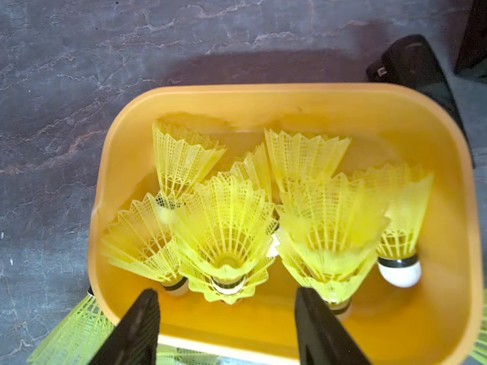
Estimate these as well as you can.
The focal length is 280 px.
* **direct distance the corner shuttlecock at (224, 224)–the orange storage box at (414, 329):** 5.4 inches
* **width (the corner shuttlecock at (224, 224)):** 2.4 inches
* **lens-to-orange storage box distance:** 7.0 inches
